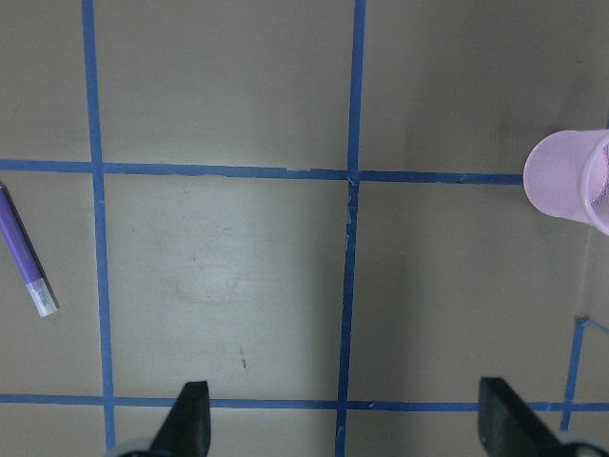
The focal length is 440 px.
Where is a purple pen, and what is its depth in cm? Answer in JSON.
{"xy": [23, 251], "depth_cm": 41.8}
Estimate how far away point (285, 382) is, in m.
0.459
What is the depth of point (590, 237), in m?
0.436
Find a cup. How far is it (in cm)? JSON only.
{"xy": [567, 180], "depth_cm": 34.8}
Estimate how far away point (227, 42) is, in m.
0.396
